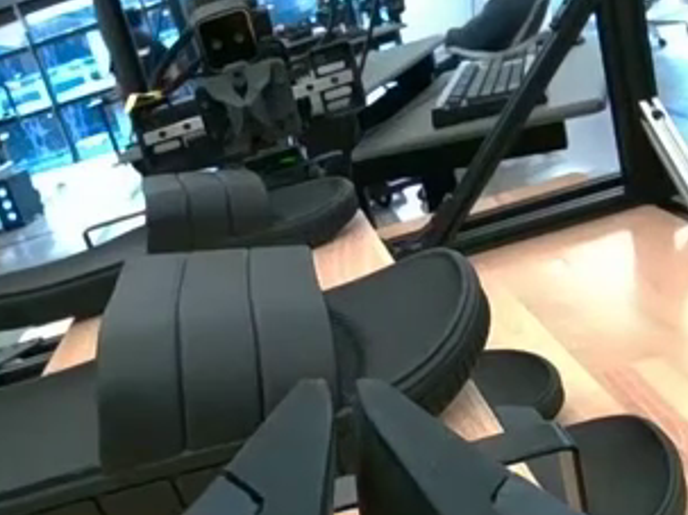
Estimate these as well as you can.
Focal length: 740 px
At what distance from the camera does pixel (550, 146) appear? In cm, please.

104.5

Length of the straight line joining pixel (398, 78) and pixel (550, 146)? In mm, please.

315

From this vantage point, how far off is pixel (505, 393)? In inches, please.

18.7

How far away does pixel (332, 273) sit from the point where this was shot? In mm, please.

405

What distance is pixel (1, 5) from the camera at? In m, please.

4.753

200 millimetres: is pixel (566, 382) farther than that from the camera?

yes

